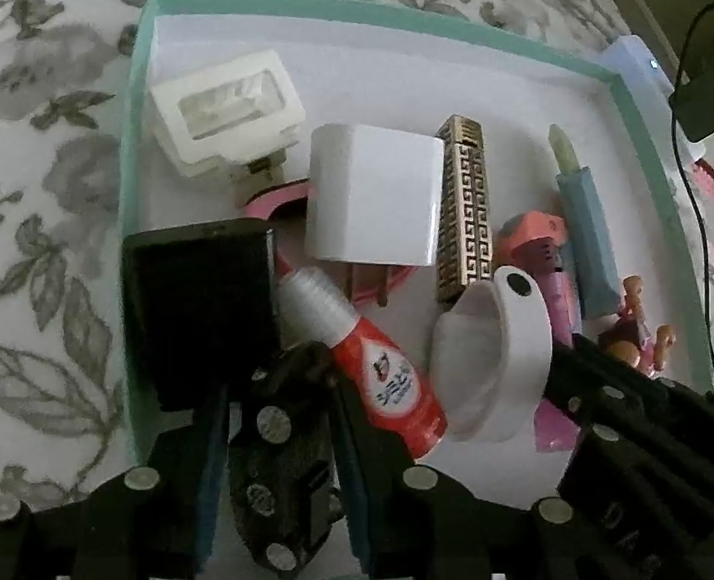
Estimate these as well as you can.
(1) How far off is the black box @ 202,317 from whoever took this picture? (Unit: centimeters) Round it.
Solution: 12 cm.
(2) The teal-rimmed tray @ 635,126 is how far from the camera? (Unit: centimeters) Round it.
Solution: 25 cm.
(3) Estimate how far from the lens the black toy car @ 281,472 is. (Unit: centimeters) Round it.
Solution: 10 cm.
